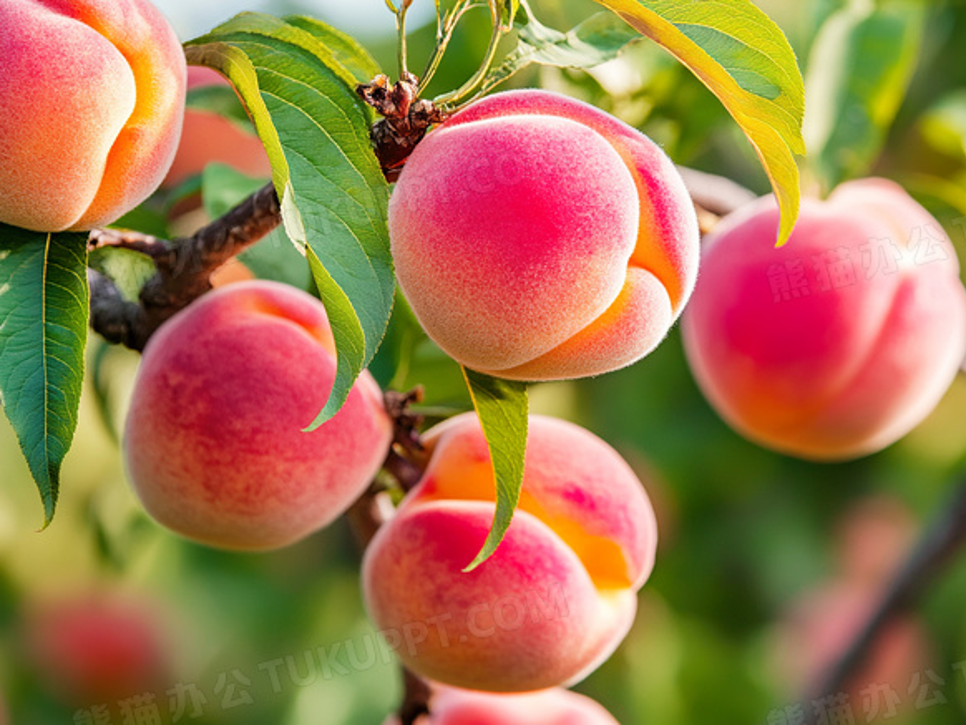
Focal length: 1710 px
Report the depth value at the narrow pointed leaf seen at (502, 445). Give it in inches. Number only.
16.8
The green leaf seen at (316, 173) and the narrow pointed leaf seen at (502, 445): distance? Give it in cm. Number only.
8.2
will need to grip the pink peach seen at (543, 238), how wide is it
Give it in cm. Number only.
7.3
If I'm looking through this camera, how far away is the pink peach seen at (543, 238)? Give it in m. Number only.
0.399
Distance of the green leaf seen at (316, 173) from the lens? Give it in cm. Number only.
39.6
